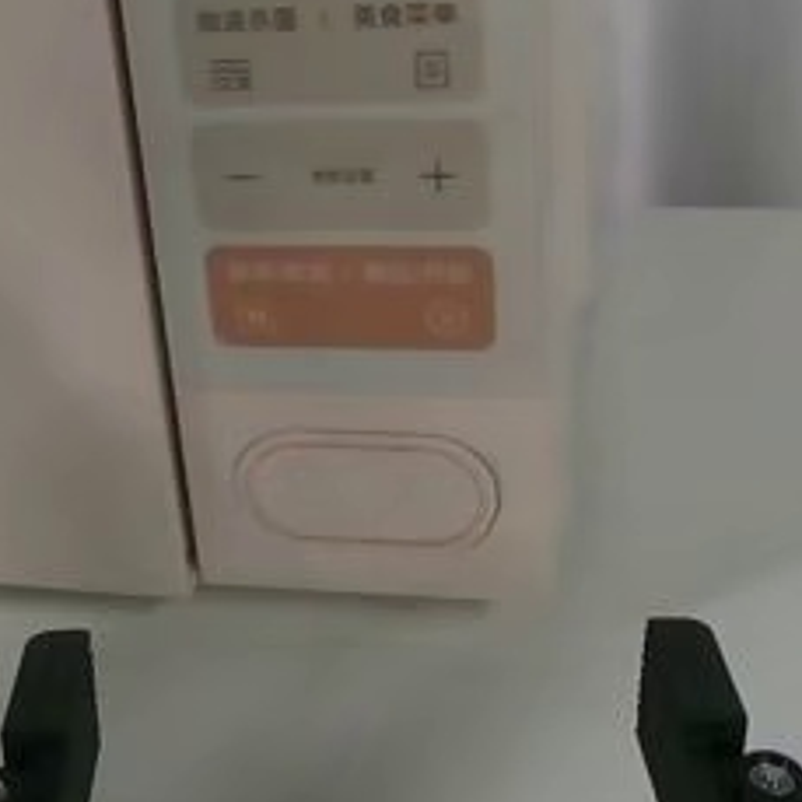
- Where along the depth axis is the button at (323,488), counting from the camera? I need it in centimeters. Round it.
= 30
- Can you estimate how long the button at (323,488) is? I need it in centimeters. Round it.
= 5
